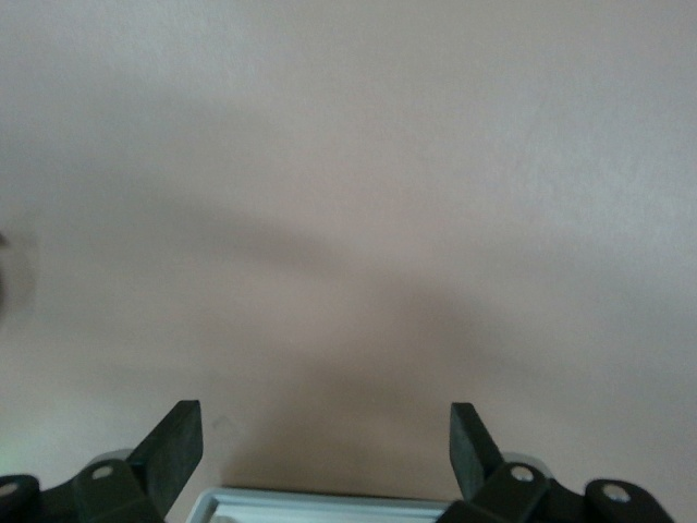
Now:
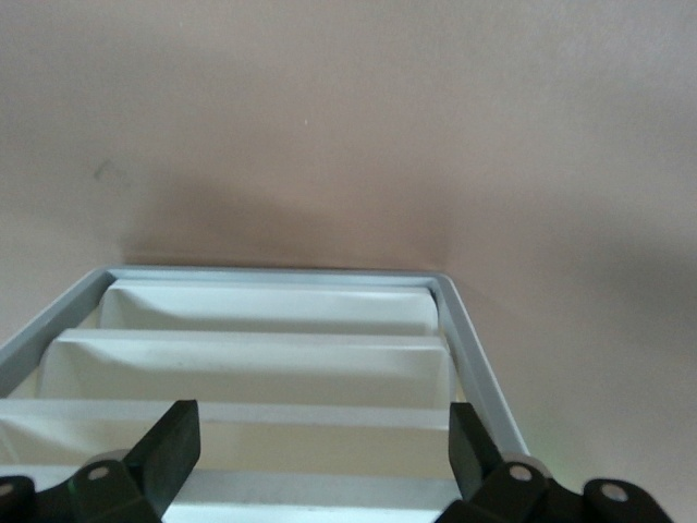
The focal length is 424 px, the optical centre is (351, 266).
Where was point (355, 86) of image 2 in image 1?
[410, 379]
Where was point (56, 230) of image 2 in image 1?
hidden
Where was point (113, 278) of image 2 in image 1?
[217, 503]
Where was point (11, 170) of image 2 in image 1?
[152, 419]
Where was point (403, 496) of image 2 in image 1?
out of view
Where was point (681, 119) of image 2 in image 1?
[652, 405]
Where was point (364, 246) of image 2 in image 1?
[413, 481]
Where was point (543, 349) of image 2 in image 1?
out of view
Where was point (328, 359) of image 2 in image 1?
out of view
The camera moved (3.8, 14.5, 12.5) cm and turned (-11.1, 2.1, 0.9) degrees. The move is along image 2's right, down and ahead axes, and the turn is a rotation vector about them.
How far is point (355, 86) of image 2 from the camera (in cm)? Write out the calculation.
Same point in image 1: (410, 379)
Lens distortion: small
Corrected for the turn = (410, 379) rotated by (11.1, -2.1, -0.9) degrees = (394, 293)
Disparity in y = 293 − 86 = 207 px
Pixels from centre = 293 − 266 = 27 px
Depth = (focal length × move down − pixels from centre × move ahead) / disparity = (424 × 14.5 − 27 × 12.5) / 207 = (6148 − 337.5) / 207 = 5810.5 / 207 = 28.1 cm
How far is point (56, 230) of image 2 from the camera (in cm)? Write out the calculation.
Same point in image 1: hidden, so can't triangulate
Depth by eye ≈ 33.3 cm
